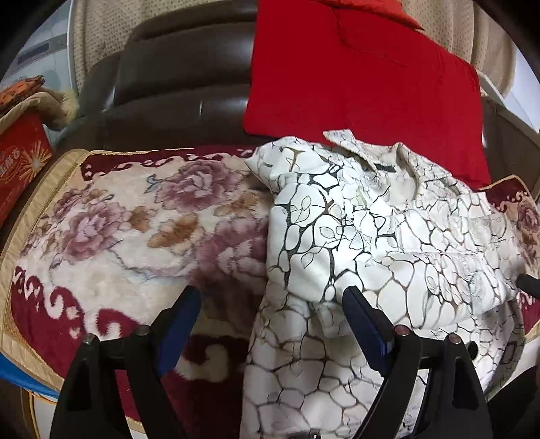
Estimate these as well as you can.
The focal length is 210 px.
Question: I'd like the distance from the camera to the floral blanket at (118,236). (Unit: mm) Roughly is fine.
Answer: 217

